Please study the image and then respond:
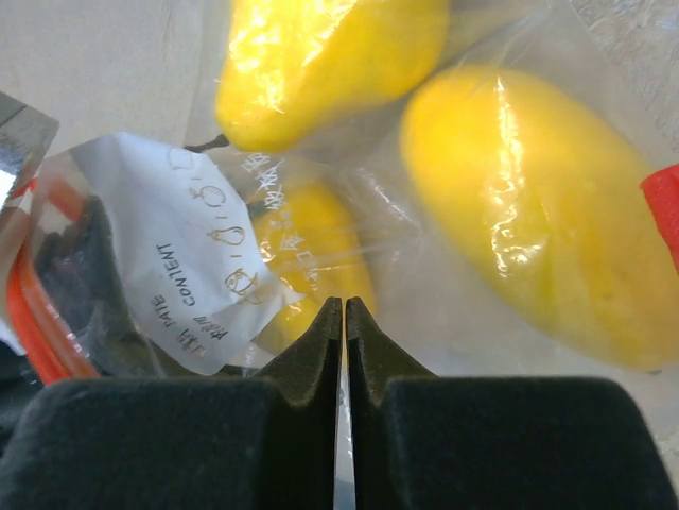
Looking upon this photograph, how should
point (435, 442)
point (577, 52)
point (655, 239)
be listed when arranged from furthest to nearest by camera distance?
point (577, 52)
point (655, 239)
point (435, 442)

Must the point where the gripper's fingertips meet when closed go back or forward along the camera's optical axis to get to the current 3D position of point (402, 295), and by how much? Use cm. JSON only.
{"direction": "forward", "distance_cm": 6.2}

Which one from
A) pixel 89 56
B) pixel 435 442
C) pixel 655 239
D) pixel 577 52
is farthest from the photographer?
pixel 89 56

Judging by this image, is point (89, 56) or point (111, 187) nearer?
point (111, 187)

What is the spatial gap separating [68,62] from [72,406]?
1.057 feet

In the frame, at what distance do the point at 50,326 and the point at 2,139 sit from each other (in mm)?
61

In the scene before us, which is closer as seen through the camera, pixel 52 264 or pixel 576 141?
pixel 576 141

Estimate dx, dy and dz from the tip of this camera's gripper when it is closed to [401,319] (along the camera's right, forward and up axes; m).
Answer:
(0.030, 0.069, -0.015)

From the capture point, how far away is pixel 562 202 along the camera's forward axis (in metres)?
0.13

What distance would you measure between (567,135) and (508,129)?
0.02 m

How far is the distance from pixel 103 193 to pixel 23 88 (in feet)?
0.75

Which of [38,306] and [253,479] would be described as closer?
[253,479]

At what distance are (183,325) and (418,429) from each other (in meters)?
0.14

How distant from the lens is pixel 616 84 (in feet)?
0.47

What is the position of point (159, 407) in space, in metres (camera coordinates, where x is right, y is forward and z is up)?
(-0.015, 0.033, -0.012)

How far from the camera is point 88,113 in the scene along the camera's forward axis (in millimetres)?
282

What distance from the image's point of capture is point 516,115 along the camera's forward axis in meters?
0.13

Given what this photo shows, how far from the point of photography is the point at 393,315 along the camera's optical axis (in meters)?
0.22

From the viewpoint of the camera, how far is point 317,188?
0.638ft

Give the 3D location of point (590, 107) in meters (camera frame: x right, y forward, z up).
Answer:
(0.089, 0.150, 0.056)

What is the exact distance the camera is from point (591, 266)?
0.412 ft

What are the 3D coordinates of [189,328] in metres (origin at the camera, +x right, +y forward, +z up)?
(-0.059, 0.155, -0.025)

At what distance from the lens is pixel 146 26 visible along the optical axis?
230mm

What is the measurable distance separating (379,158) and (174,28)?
0.14 m

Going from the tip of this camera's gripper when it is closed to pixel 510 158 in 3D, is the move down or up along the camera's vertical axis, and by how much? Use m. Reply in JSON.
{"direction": "up", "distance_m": 0.048}

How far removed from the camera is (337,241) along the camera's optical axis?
0.624 feet

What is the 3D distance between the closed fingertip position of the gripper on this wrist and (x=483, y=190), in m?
0.06
